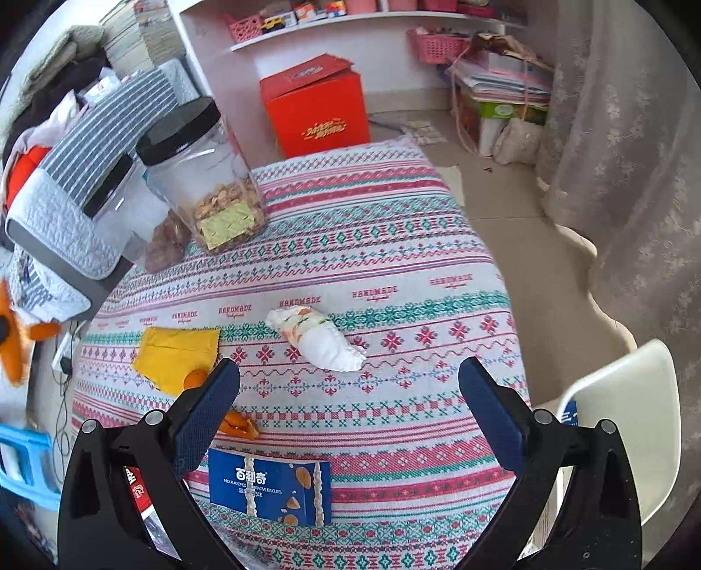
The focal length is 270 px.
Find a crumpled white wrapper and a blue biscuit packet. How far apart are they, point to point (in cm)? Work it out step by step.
Crumpled white wrapper: pixel (320, 338), depth ~ 20.4 cm
Blue biscuit packet: pixel (270, 489), depth ~ 15.5 cm
Difference in the image plane ~ 12.0 cm
Depth difference = 20.4 - 15.5 = 4.9 cm
Straight-line distance = sqrt(difference in the image plane**2 + depth difference**2) = sqrt(12.0**2 + 4.9**2) = 13.0 cm
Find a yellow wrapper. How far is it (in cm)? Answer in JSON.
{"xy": [175, 355], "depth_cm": 23.7}
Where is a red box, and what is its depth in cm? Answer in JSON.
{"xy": [318, 108], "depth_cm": 59.1}
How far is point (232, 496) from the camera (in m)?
0.15
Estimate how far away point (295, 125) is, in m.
0.62
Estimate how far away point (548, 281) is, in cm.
48.5
